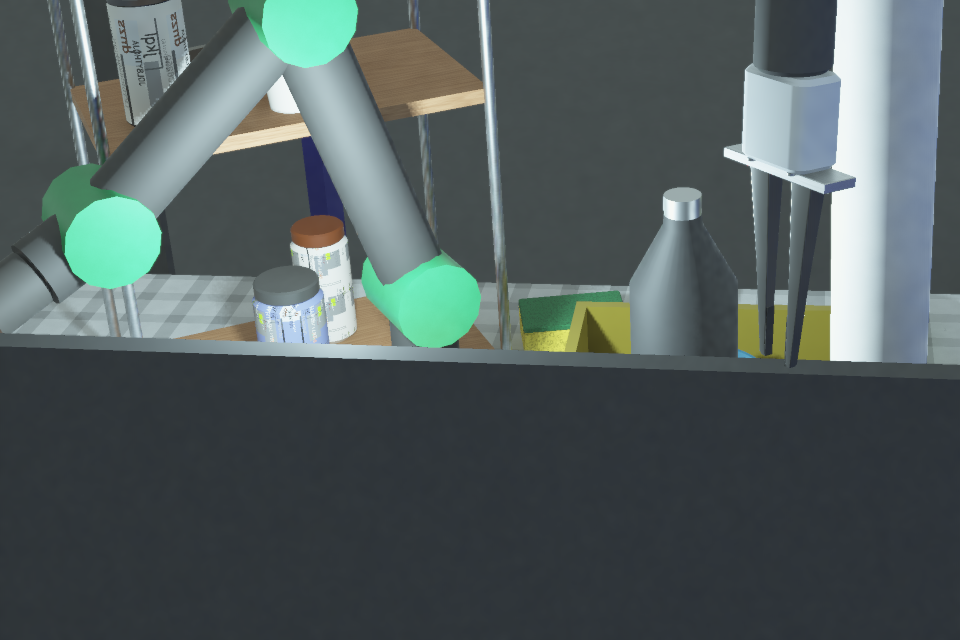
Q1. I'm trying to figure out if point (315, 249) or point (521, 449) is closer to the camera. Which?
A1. point (521, 449)

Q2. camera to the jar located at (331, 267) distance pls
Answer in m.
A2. 1.73 m

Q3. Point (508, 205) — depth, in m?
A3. 4.36 m

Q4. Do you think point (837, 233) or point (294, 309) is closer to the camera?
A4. point (837, 233)

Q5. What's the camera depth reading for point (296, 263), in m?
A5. 1.73 m

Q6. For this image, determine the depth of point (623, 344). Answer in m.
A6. 1.69 m

